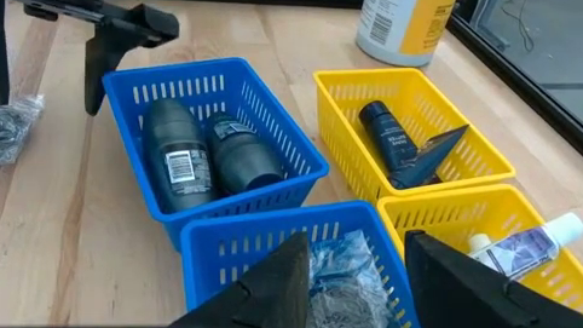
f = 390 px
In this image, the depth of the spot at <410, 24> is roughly 462 mm.
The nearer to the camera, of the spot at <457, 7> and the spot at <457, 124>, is the spot at <457, 124>.
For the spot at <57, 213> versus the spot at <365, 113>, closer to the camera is the spot at <57, 213>.
